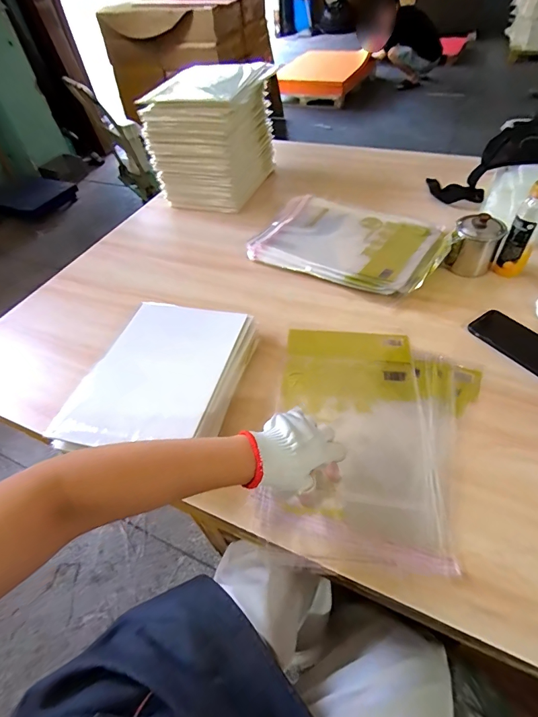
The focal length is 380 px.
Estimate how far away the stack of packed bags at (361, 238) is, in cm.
84.6
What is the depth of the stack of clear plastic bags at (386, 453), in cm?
56.3
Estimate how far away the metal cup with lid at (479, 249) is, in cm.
76.3
